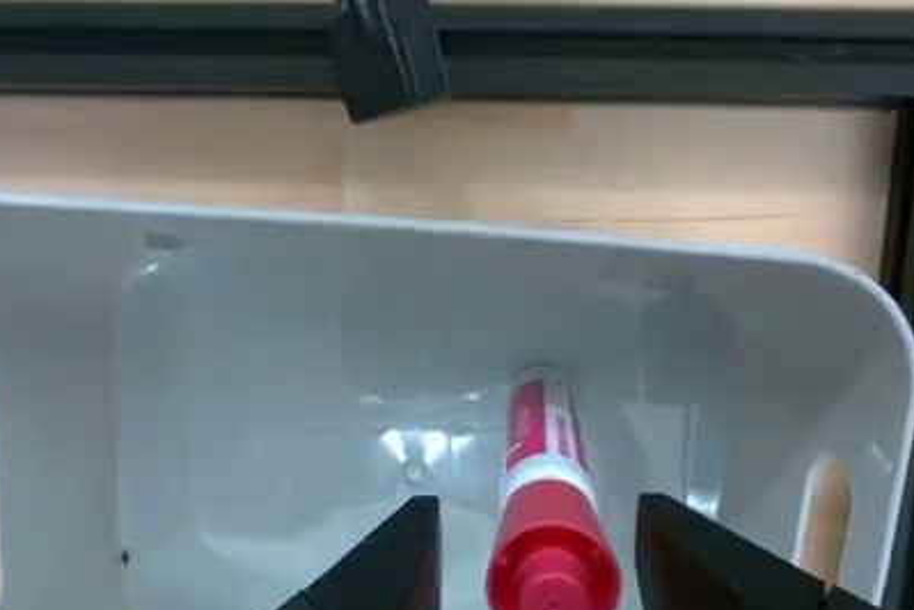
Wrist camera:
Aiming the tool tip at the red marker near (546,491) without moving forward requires 1 millimeter left and 4 millimeters up.
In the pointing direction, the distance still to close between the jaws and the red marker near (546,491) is 6 millimeters.
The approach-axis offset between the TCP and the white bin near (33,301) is 79 millimeters.
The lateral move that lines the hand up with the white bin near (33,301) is 119 millimeters left.
